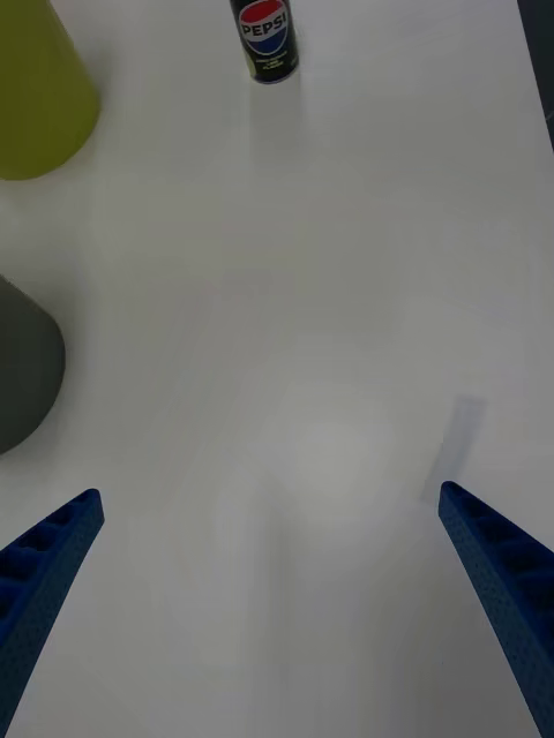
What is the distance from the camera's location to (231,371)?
381mm

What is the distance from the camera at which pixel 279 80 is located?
46.1cm

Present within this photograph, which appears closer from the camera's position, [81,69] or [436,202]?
[436,202]

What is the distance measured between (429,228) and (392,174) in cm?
6.5

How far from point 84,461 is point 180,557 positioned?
120 millimetres

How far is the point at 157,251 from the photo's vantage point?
434 millimetres

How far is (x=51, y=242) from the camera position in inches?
18.29

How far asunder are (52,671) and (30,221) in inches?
16.55

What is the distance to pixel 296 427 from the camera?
35.6 centimetres

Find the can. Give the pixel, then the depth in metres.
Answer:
[266,40], 0.423 metres

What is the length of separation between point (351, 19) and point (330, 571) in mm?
532

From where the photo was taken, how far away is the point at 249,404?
14.54 inches

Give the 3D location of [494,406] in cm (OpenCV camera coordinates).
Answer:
(16.0, 2.6, 32.9)

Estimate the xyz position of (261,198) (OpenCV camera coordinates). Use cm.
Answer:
(-1.3, -16.3, 42.7)

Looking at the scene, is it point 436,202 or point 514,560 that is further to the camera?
point 436,202

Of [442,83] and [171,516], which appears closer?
[171,516]

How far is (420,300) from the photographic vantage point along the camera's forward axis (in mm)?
366

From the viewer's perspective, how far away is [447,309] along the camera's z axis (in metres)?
0.360
